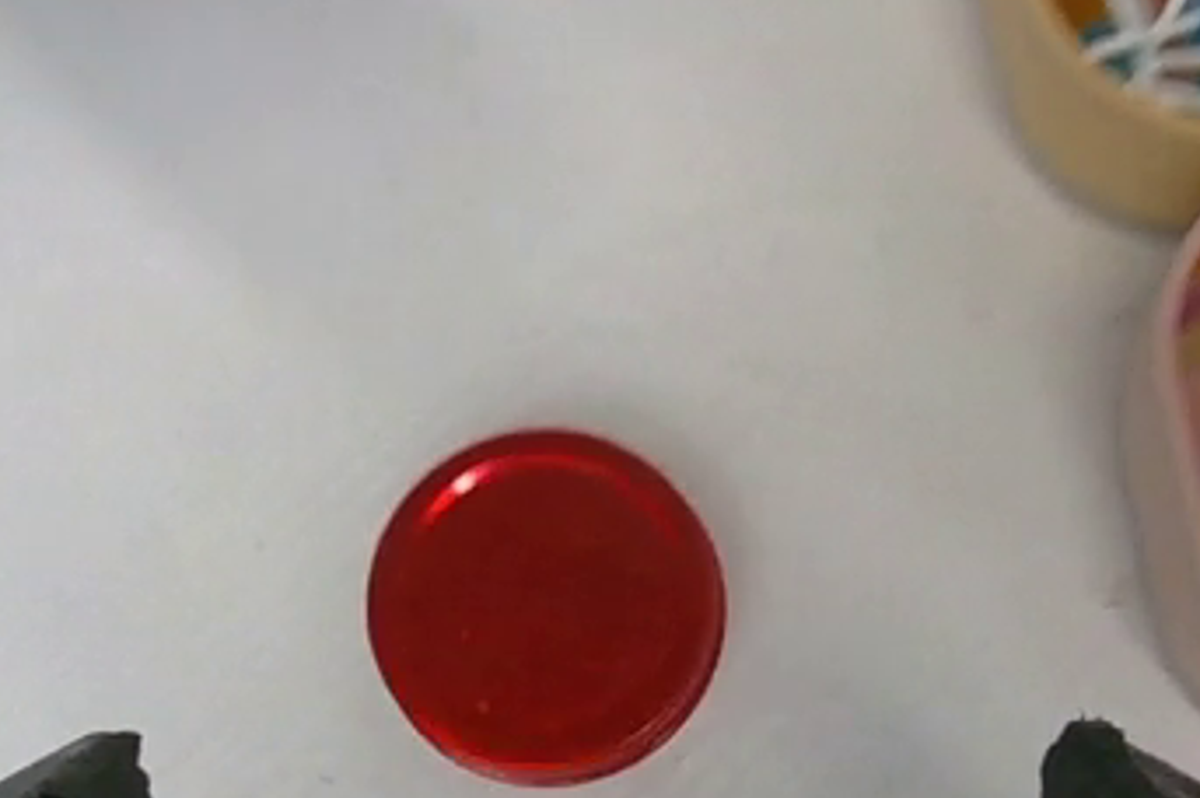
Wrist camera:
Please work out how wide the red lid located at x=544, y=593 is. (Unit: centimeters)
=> 6.3
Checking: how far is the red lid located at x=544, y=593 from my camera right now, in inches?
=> 10.5
